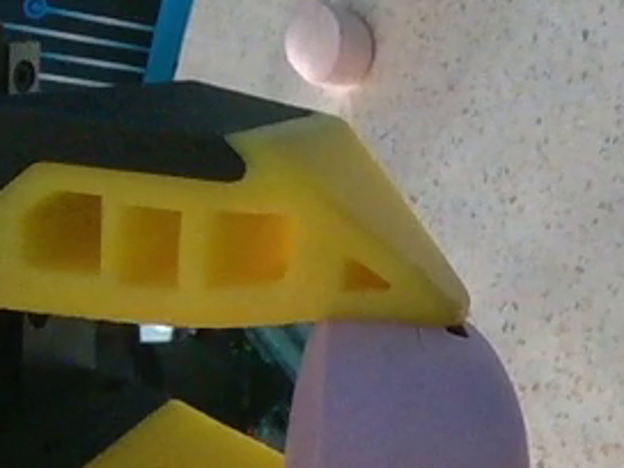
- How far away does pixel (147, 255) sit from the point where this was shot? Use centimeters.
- approximately 11.7 centimeters
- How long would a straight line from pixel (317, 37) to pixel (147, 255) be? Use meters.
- approximately 0.369 meters
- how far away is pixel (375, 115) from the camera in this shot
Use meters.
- approximately 0.466 meters
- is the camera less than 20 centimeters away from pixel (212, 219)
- yes
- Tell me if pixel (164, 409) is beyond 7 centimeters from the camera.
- yes
